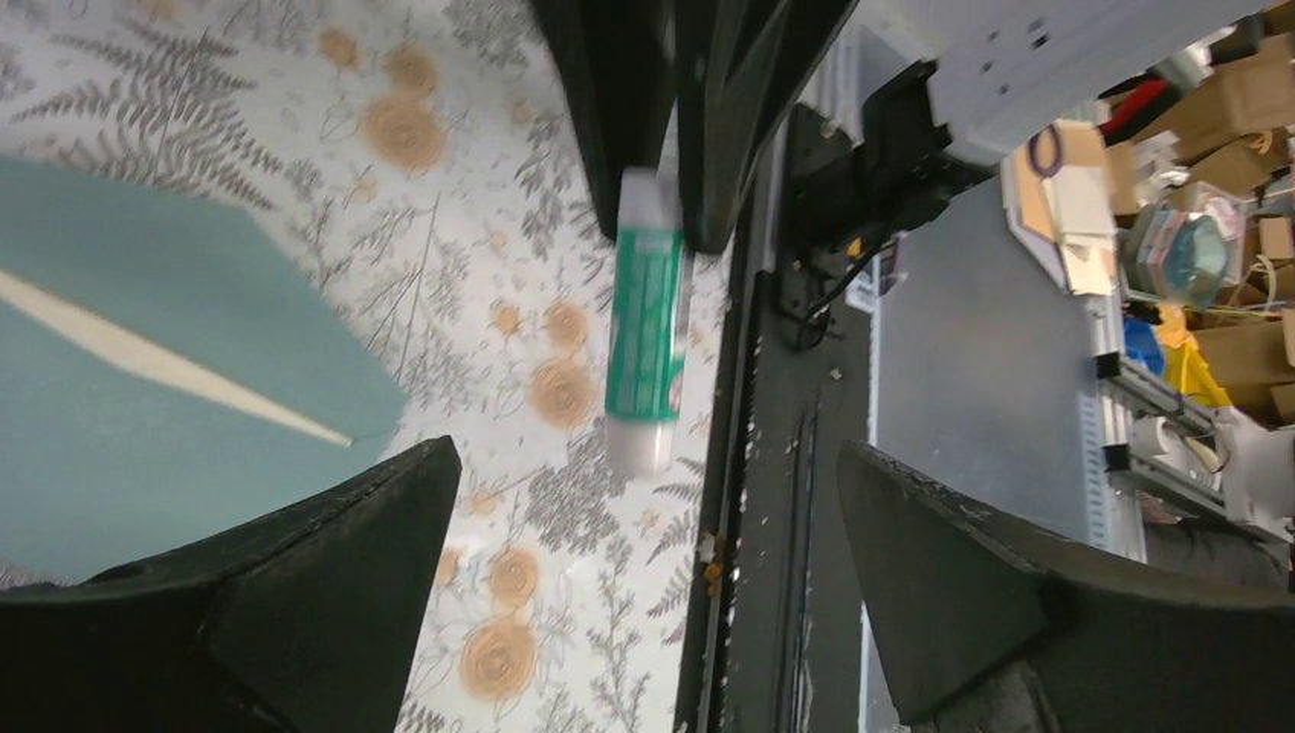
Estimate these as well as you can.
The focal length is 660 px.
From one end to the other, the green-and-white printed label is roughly 4.5 centimeters.
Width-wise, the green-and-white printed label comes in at 1.8 centimeters.
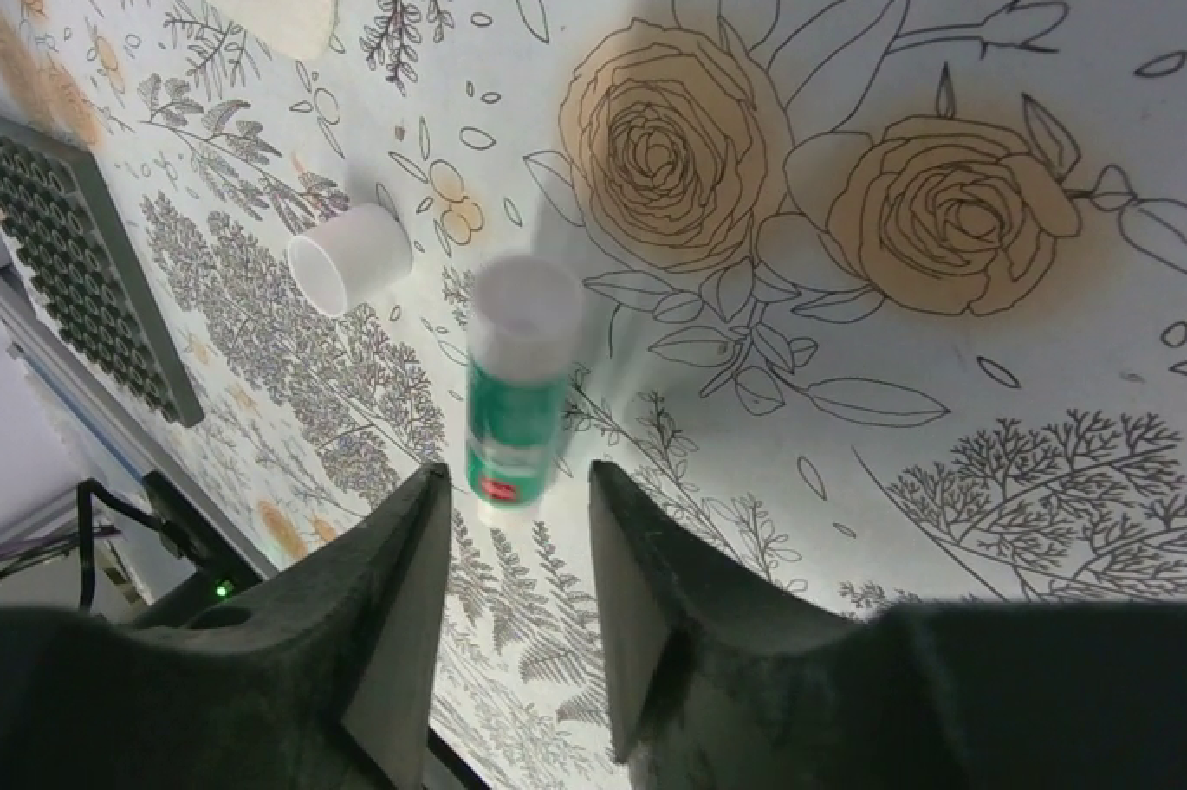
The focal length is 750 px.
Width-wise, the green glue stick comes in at 1.8 centimeters.
